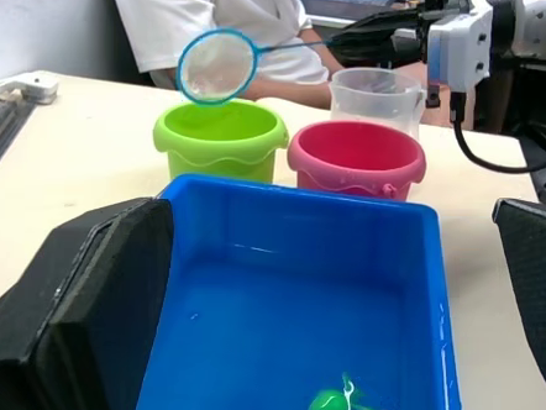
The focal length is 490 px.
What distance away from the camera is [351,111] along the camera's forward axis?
40.4cm

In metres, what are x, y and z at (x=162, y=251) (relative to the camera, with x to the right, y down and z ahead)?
(-0.021, 0.009, 0.091)

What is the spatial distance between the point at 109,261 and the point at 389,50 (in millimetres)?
390

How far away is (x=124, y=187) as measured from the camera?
0.495m

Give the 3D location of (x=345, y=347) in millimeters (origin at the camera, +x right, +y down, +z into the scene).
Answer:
(44, 89, 292)

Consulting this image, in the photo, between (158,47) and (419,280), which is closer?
(419,280)

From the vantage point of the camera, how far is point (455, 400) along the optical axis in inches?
7.52

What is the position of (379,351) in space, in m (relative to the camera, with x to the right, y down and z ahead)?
(0.065, 0.090, 0.289)

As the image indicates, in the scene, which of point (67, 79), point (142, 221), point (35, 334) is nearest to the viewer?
point (35, 334)

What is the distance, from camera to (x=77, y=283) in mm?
62

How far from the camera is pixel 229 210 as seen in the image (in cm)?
35.5

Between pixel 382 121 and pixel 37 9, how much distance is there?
0.671 meters

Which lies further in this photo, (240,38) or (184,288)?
(240,38)

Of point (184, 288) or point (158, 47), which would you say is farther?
point (158, 47)

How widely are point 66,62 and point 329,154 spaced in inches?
25.21

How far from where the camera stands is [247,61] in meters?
0.445

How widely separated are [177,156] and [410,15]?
0.735 ft

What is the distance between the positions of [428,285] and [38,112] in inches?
22.82

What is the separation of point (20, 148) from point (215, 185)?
327 millimetres

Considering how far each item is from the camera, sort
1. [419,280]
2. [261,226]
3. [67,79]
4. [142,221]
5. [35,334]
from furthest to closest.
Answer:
[67,79] → [261,226] → [419,280] → [142,221] → [35,334]

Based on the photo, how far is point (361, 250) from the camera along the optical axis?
0.345 metres

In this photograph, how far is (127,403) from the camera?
70mm

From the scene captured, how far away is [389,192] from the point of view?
0.347m
